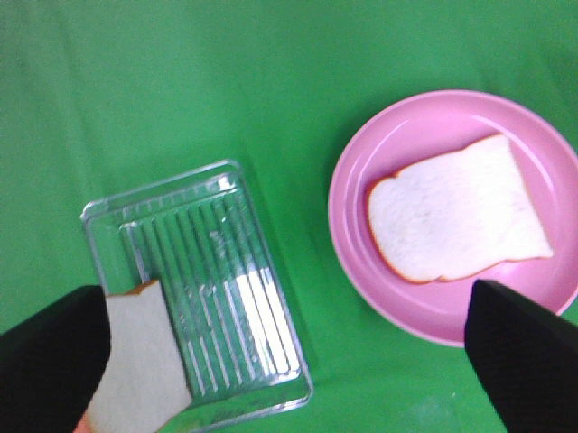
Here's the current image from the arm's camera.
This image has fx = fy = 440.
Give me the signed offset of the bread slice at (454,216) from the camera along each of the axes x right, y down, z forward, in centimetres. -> [13.7, 1.6, 36.6]
